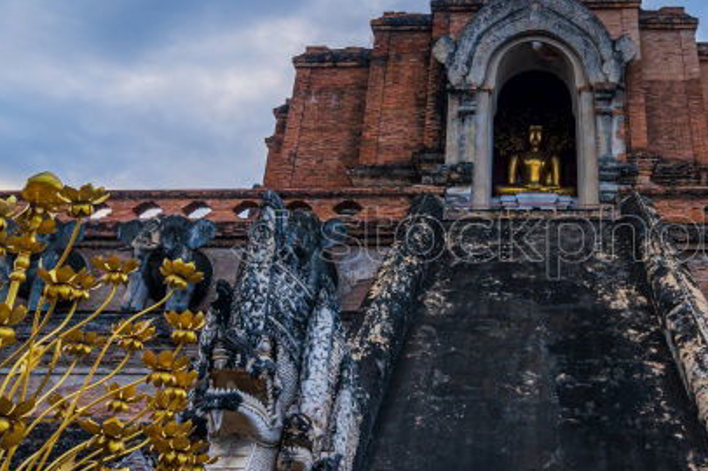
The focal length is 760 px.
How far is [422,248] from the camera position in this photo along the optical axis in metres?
9.44

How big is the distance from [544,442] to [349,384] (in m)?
1.63

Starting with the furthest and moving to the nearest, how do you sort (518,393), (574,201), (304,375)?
(574,201) > (518,393) > (304,375)

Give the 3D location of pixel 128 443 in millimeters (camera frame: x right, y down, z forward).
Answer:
(-651, 636, 2527)

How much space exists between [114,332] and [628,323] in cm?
632

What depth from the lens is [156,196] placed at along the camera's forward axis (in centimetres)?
1163

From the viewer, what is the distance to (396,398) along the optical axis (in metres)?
6.86

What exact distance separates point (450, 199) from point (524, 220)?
1857 millimetres

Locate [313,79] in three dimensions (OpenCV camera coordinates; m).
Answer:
(-0.71, -3.40, 17.09)

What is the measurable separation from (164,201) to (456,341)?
5449 millimetres

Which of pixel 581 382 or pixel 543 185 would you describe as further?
pixel 543 185

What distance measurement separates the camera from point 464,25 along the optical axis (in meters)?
15.2

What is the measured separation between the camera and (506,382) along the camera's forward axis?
22.6 feet

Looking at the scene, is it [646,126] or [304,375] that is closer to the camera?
[304,375]

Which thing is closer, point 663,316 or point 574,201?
point 663,316

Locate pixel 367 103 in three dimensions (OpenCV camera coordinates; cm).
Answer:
(41, -273, 1603)

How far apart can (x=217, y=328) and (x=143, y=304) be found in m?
4.59

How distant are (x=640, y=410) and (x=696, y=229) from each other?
403 cm

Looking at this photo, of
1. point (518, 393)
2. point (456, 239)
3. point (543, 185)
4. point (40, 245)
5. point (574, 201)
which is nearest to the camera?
point (40, 245)

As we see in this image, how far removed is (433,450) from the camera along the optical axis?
6.07m

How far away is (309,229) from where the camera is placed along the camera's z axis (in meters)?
7.54

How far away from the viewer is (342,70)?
55.9ft

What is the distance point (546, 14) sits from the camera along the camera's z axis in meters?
14.0
